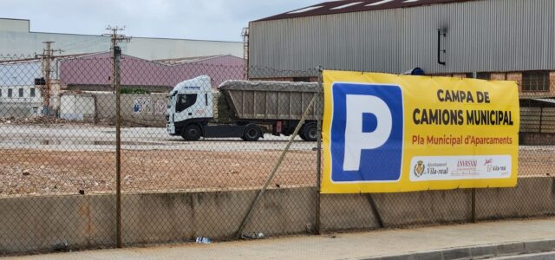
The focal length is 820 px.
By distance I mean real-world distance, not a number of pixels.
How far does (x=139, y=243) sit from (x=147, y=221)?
1.02 ft

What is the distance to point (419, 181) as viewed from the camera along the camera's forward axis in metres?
12.8

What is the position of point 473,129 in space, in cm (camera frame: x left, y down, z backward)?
(-319, -1, -1337)

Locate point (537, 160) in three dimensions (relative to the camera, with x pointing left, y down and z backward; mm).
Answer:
(-8339, 988, -26391)

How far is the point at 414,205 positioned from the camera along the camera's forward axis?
13.2 meters

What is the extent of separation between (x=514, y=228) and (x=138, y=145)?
20366 millimetres

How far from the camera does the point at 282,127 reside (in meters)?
43.9

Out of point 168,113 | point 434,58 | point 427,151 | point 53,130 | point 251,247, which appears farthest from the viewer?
point 434,58

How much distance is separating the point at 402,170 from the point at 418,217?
42.8 inches

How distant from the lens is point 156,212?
10.8 m

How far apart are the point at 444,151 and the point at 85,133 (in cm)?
2770

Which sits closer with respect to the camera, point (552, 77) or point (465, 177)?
point (465, 177)

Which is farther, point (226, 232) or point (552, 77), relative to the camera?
point (552, 77)

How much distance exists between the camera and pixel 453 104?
13.2 metres

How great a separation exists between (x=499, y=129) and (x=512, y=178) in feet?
2.95

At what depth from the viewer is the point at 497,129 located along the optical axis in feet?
44.9

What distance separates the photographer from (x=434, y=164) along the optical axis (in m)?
12.9

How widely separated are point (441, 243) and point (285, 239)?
2198 mm

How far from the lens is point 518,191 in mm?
14445

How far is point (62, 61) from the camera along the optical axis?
65312 mm

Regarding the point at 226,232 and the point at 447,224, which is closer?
the point at 226,232

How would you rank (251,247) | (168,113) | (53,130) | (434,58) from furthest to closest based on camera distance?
(434,58) → (168,113) → (53,130) → (251,247)

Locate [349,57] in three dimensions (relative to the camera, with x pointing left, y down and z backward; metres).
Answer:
(-5.02, -5.08, -57.66)
